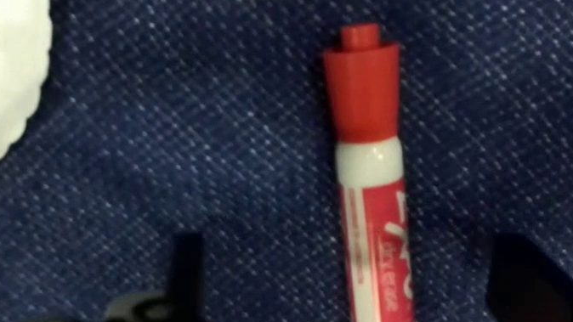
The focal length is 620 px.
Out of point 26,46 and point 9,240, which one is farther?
point 9,240

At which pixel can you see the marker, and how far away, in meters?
(372, 242), 0.168 meters

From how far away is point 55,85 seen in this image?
16.3 centimetres

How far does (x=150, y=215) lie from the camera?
0.575 ft

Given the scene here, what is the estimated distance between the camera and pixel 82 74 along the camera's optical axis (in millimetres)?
162

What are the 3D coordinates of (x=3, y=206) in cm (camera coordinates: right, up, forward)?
(-8.2, -1.3, 17.4)

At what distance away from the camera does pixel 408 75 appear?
0.545 feet

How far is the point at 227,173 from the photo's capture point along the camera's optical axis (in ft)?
0.563

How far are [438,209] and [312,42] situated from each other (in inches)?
2.30

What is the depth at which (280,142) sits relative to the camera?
17.0 centimetres

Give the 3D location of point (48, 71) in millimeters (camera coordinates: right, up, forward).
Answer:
(-63, 24, 162)

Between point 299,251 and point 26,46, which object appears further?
point 299,251

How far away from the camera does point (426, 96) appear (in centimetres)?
16.8

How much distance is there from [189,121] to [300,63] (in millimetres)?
33

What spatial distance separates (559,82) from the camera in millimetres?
168

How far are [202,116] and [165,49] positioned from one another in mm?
20

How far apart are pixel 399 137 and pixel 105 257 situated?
0.091 metres
